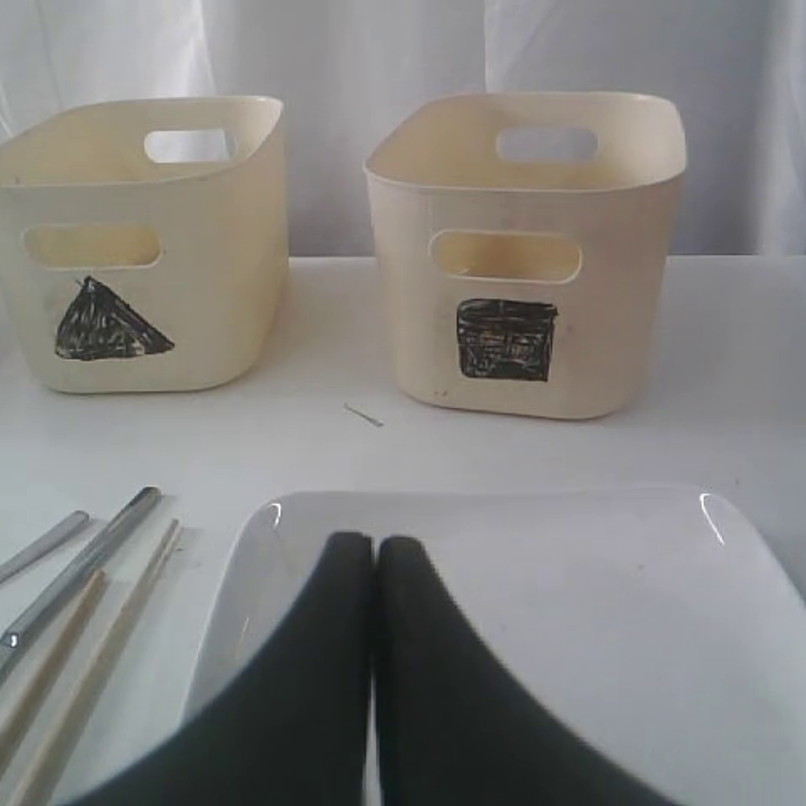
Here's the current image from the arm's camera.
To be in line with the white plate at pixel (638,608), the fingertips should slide 0.122 m right.
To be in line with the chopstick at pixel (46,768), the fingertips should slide 0.122 m left.
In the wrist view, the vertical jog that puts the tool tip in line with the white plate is 0.160 m down.
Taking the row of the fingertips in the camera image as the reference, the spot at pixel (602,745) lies below it.
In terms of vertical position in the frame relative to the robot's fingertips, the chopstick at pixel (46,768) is further down.
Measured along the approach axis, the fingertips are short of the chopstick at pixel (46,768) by 0.144 m.
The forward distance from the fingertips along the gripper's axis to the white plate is 0.211 m.
